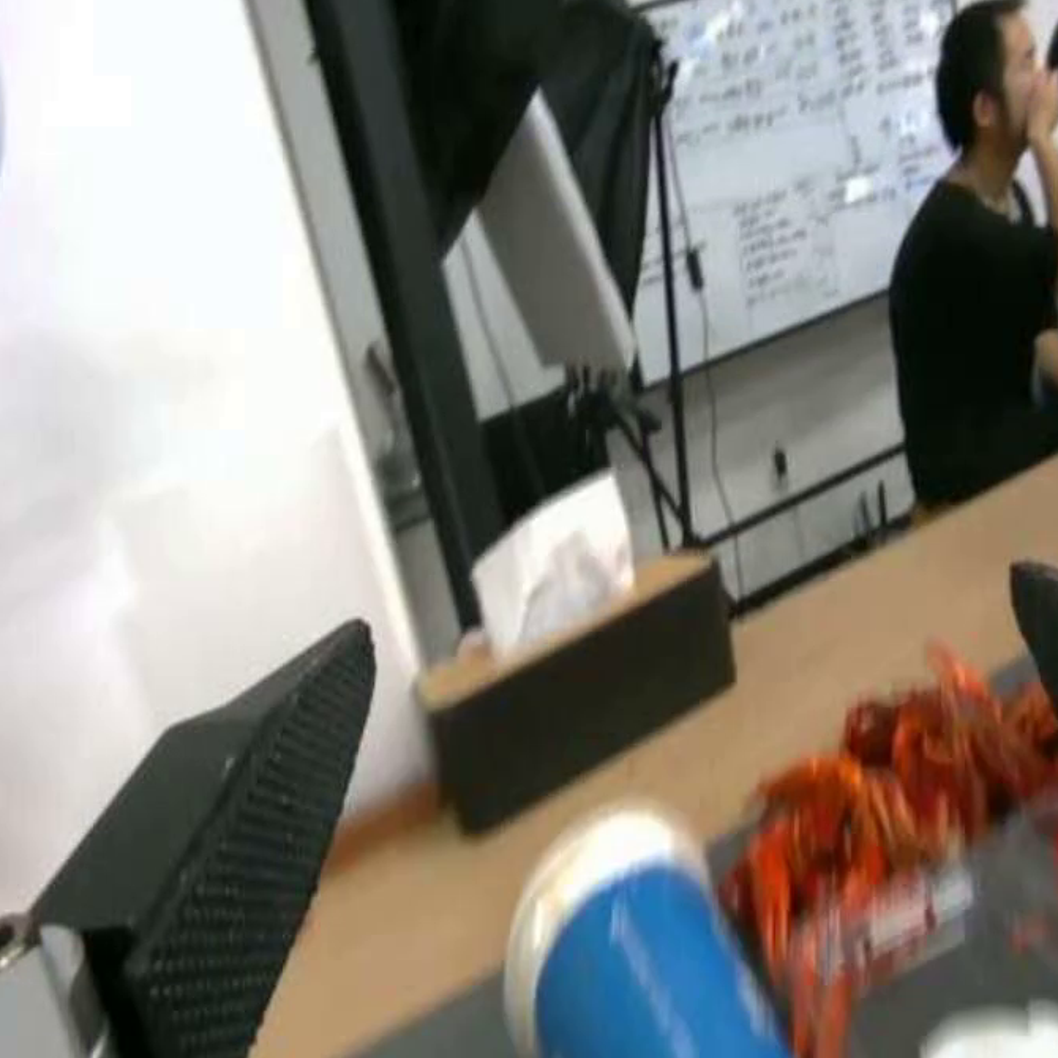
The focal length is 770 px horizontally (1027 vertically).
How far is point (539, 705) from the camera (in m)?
0.520
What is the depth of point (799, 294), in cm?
265.0
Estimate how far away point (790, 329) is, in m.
2.664
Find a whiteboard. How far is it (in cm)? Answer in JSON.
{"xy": [806, 122], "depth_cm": 260.4}
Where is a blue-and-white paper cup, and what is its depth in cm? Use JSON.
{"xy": [637, 1003], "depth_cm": 23.9}
